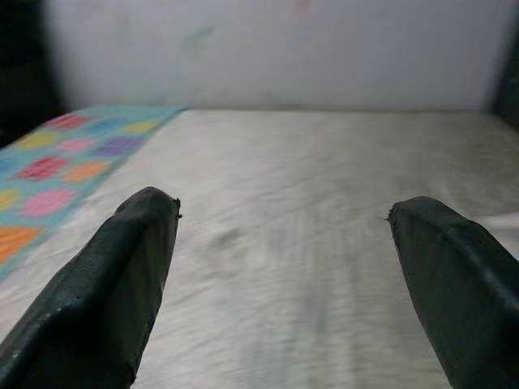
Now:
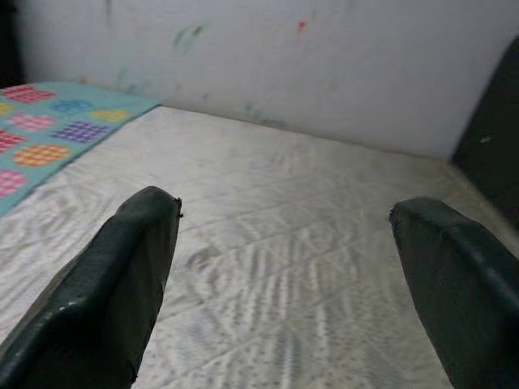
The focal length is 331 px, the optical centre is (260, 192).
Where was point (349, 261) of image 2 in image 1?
[372, 225]
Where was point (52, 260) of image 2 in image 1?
hidden
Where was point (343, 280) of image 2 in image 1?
[367, 243]
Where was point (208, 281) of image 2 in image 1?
[236, 257]
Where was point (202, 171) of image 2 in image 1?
[226, 162]
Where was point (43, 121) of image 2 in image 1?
[84, 142]
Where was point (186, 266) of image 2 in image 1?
[215, 247]
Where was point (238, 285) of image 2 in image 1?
[263, 258]
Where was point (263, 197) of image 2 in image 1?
[285, 177]
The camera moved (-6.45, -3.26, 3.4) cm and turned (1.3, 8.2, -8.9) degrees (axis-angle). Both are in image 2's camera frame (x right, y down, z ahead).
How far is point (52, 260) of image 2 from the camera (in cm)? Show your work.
Match in image 1: hidden, so can't triangulate
Depth ≈ 57.2 cm
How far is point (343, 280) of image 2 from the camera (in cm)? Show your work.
Match in image 1: (367, 243)
Lens distortion: small
Without the rotation = (367, 243) rotated by (-1.3, -8.2, 8.9) degrees = (308, 261)
Shift in x = 308 − 343 = -35 px
Pixels from centre = 308 − 260 = 48 px
Depth = (focal length × move right − pixels from centre × move ahead) / shift = (331 × (-6.45) − 48 × 3.4) / (-35) = (-2134.95 − 163.2) / (-35) = -2298.15 / (-35) = 65.7 cm
